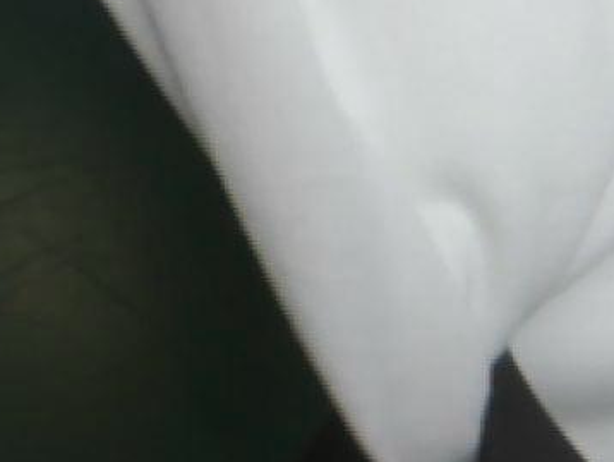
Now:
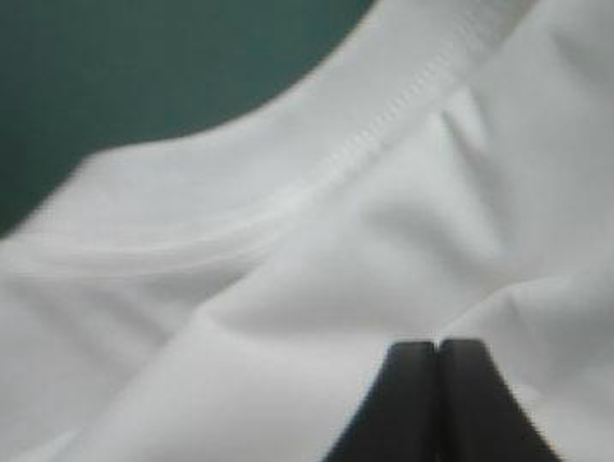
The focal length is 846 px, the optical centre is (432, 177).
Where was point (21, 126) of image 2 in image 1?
out of view
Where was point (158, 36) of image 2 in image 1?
out of view
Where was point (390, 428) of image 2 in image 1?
on the gripper
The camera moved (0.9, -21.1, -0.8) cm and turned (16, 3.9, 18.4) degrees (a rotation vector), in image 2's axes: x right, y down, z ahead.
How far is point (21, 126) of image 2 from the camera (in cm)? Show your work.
Match in image 1: out of view, so can't triangulate
Depth by eye ≈ 18.6 cm
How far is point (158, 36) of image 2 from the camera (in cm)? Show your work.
Match in image 1: out of view, so can't triangulate
Depth by eye ≈ 19.3 cm
